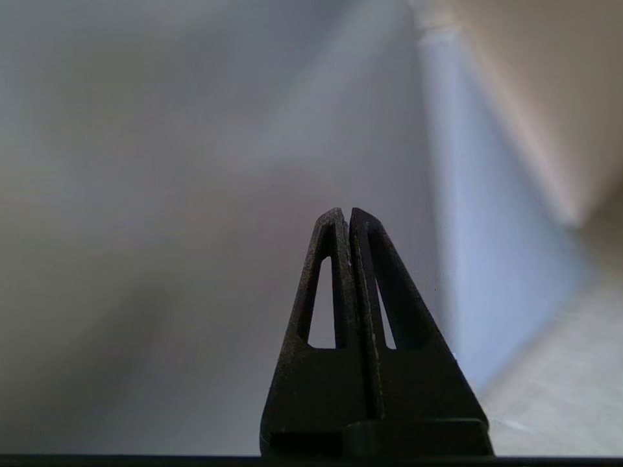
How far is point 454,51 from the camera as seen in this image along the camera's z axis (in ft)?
1.56

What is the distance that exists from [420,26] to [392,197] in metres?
0.20

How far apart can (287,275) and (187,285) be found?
11.8 cm

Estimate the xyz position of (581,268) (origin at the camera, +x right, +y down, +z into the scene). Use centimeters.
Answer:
(53.8, 7.0, 84.6)

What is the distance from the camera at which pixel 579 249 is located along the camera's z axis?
0.85m

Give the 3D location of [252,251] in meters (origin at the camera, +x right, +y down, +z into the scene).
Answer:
(-0.070, 0.020, 0.495)

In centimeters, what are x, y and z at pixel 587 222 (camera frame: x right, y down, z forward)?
(61.2, -2.4, 94.0)

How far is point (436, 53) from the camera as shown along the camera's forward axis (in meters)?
0.47

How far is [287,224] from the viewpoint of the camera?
0.50m

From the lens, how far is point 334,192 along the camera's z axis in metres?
0.50

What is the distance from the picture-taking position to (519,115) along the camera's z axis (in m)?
0.67

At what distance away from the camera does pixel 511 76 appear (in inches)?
24.70

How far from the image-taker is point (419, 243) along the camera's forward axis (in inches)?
23.91

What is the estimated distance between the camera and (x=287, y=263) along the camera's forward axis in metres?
0.52
